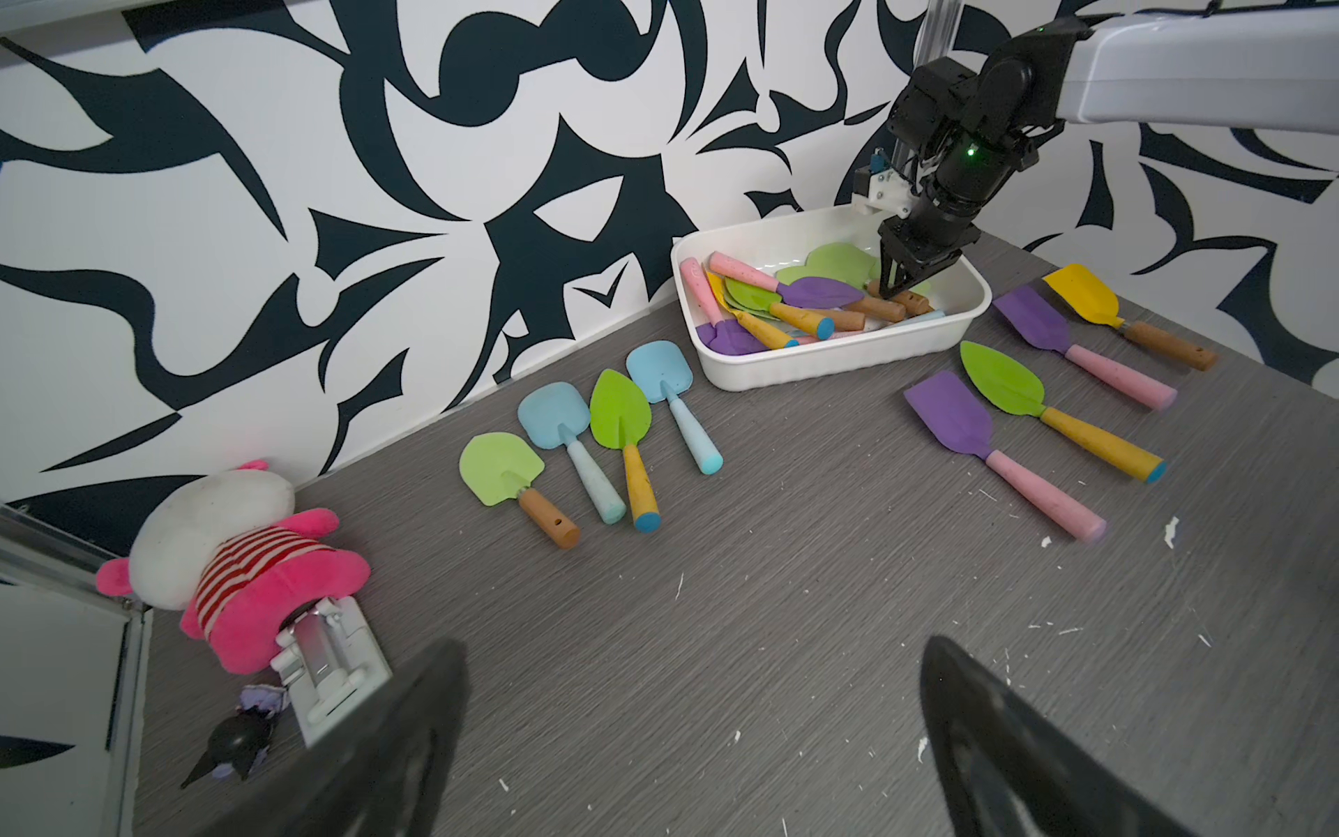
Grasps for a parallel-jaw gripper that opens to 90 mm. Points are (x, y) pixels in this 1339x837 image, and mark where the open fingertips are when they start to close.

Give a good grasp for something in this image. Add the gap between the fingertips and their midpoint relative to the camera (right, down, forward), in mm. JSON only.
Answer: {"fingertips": [[604, 462], [659, 445]], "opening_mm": 62, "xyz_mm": [-56, 52, 514]}

